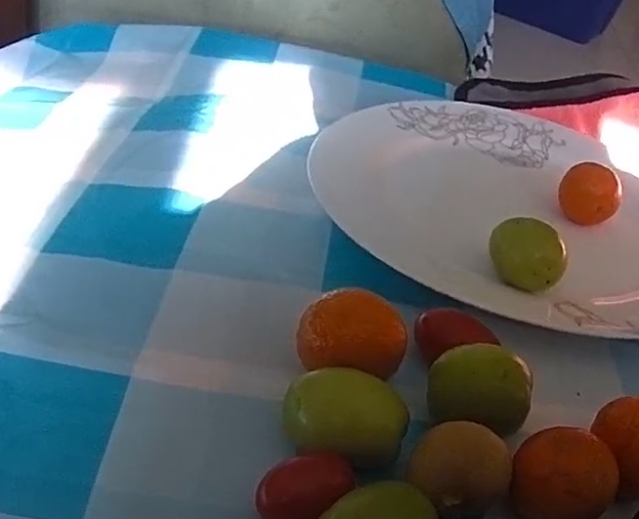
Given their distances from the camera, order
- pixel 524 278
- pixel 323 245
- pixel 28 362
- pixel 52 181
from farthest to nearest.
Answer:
1. pixel 52 181
2. pixel 323 245
3. pixel 524 278
4. pixel 28 362

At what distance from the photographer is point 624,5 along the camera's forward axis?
7.416ft

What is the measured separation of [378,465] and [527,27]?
70.77 inches

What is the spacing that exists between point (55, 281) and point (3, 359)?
4.2cm

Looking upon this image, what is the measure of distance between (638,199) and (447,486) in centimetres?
23.8

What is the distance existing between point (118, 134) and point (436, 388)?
231 mm

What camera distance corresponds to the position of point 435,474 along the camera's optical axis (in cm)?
18.6

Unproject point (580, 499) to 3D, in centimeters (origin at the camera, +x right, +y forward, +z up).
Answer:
(7.1, 18.2, -6.4)

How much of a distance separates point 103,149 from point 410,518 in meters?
0.252

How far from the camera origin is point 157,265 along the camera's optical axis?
0.275 meters

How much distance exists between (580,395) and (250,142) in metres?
0.209

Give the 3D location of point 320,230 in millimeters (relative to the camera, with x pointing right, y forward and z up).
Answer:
(0, 308, 12)

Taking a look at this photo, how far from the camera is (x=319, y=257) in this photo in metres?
0.290

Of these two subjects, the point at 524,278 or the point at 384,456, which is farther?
the point at 524,278

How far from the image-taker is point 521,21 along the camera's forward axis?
1811 millimetres

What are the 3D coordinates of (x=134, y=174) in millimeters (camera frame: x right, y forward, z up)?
(-86, 331, 41)

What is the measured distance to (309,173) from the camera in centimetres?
31.6

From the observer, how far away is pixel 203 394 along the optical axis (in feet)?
0.739

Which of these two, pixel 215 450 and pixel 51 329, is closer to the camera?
pixel 215 450

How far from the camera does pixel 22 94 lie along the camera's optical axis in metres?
0.410

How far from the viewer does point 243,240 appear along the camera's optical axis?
0.295 m

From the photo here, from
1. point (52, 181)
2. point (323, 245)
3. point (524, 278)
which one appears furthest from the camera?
point (52, 181)

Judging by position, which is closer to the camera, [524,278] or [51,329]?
[51,329]
